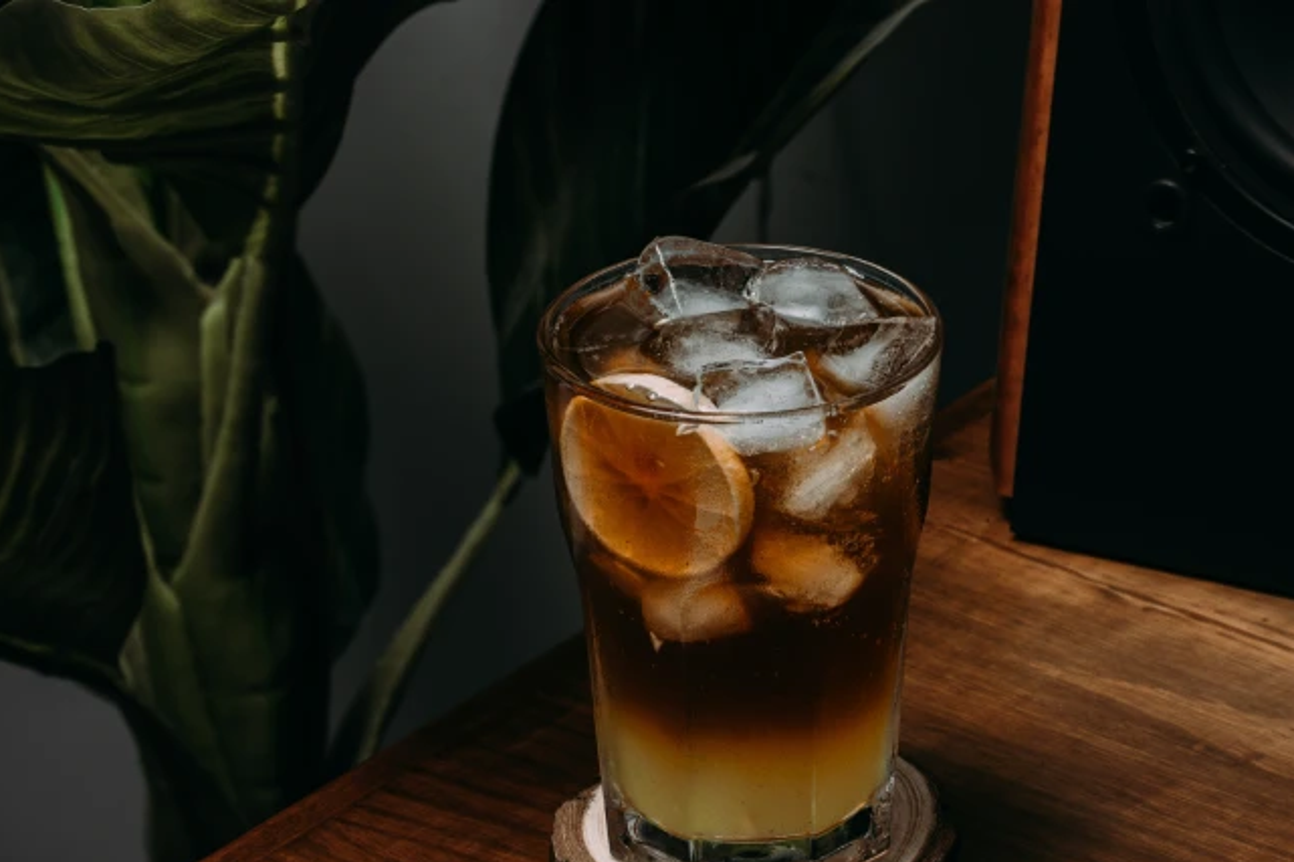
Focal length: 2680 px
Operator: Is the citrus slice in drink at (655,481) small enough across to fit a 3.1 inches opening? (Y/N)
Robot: Y
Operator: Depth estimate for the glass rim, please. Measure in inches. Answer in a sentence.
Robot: The glass rim appears at a camera distance of 21.1 inches.
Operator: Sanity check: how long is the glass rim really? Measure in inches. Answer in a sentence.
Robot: The overall length of the glass rim works out to 3.4 inches.
